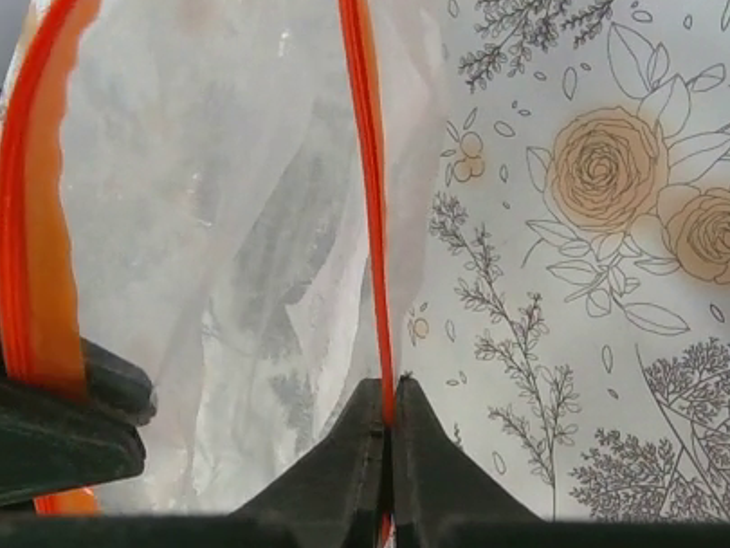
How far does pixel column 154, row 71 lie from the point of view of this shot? Roughly 0.398m.
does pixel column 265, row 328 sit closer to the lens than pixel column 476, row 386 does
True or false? False.
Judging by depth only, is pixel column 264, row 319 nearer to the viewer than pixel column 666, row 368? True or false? False.
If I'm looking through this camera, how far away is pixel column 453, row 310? Roughly 0.265m.
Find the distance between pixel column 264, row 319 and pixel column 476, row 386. Roughly 0.132m.
